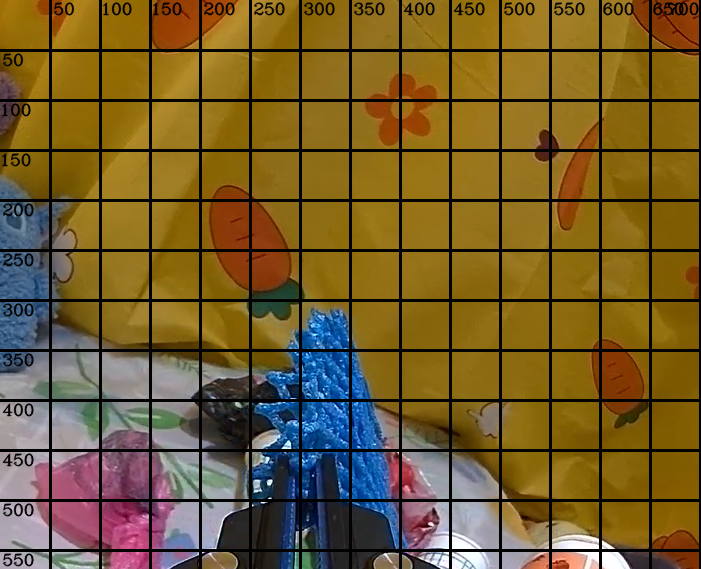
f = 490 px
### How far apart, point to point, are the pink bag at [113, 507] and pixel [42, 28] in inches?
roughly 20.5 inches

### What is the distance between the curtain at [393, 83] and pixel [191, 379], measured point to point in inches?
roughly 15.5 inches

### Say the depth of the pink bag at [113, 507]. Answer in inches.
roughly 9.7 inches

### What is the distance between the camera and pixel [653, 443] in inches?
roughly 26.2 inches

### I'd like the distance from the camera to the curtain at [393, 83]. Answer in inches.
roughly 20.3 inches

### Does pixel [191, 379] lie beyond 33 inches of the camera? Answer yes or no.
no

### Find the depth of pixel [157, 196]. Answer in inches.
roughly 15.9 inches

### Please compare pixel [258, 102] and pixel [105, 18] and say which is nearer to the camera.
pixel [105, 18]

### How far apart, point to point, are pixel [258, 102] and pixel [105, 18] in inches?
roughly 7.3 inches

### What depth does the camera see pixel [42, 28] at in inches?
roughly 16.8 inches

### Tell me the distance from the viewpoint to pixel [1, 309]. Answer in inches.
roughly 13.5 inches

